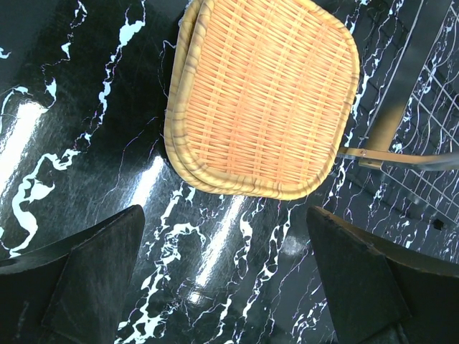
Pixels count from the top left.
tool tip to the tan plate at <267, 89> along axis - 17 centimetres
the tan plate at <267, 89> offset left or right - right 4 centimetres
